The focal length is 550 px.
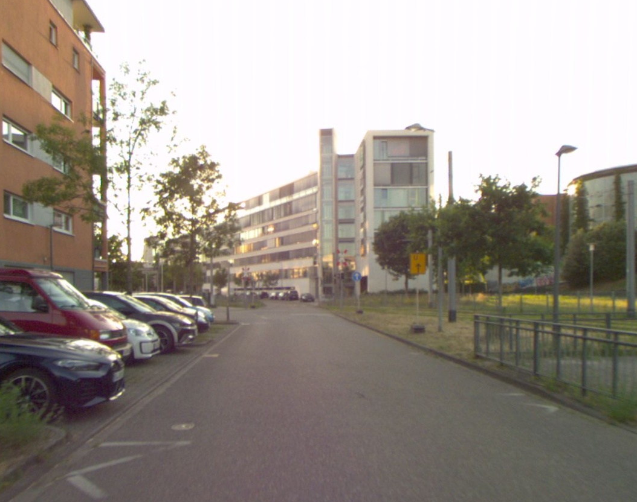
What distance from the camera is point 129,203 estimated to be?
16.9 meters

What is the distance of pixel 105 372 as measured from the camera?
664 cm

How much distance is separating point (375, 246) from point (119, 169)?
54234 millimetres

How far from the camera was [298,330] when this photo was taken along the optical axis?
2376cm

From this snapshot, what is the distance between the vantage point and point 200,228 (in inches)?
1076

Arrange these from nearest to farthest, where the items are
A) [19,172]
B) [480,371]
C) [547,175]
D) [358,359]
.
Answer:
[480,371] → [358,359] → [547,175] → [19,172]

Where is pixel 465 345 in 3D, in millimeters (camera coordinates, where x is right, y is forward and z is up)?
(4034, 15677, -2707)

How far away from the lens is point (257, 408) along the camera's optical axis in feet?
25.7

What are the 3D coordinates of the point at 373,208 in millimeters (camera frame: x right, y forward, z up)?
(7379, 80317, 5798)

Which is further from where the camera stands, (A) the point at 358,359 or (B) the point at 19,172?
(B) the point at 19,172

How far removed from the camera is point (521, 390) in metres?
9.06

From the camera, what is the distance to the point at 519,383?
966 centimetres

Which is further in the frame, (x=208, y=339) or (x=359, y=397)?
(x=208, y=339)

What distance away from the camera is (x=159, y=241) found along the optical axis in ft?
100

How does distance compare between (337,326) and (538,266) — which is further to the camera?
(337,326)

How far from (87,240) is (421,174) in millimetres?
61387

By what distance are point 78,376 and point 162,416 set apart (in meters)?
1.54

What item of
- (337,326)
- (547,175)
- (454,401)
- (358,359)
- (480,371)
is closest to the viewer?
(454,401)

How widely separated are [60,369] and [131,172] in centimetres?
1033

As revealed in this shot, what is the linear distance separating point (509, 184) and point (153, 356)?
1096 centimetres

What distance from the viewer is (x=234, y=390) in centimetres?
928

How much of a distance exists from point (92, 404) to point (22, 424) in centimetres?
147

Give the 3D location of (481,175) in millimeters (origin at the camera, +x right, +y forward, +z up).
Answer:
(4816, 17360, 2225)
